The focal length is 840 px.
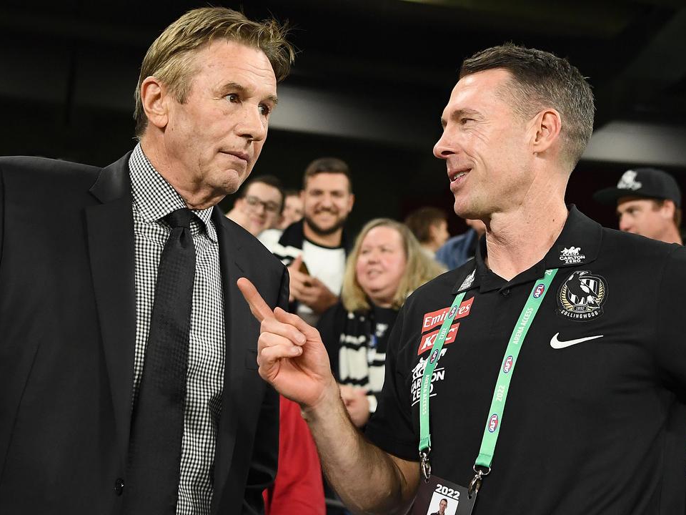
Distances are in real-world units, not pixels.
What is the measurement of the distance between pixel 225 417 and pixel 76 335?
12.9 inches

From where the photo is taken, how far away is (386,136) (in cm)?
908

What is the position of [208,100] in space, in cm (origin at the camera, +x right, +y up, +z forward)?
(-27, 31, 167)

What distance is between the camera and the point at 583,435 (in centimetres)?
152

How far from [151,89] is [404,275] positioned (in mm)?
2277

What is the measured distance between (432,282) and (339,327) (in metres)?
1.87

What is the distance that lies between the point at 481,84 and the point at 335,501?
2.00 metres

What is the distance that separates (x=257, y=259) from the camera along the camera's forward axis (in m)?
1.86

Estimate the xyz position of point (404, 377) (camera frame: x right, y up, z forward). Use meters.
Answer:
(0.14, -0.26, 1.85)

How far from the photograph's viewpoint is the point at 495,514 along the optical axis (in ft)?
4.94

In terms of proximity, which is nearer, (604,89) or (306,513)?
(306,513)

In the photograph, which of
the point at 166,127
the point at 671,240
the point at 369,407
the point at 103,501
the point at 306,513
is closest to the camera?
the point at 103,501

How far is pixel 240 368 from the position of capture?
1.67 meters

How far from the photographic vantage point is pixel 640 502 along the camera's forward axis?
4.90ft

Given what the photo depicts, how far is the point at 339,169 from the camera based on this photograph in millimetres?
4723

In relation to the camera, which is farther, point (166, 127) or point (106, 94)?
point (106, 94)

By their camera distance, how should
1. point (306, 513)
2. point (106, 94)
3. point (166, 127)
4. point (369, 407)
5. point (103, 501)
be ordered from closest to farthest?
point (103, 501), point (166, 127), point (306, 513), point (369, 407), point (106, 94)

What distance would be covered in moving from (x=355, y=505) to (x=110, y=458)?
0.54 metres

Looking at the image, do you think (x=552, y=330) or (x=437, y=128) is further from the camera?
(x=437, y=128)

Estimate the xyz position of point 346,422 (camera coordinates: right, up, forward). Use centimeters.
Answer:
(1, -33, 168)

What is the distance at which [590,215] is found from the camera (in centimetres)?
867

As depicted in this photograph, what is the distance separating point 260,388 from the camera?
67.7 inches

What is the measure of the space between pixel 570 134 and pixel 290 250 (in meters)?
2.72
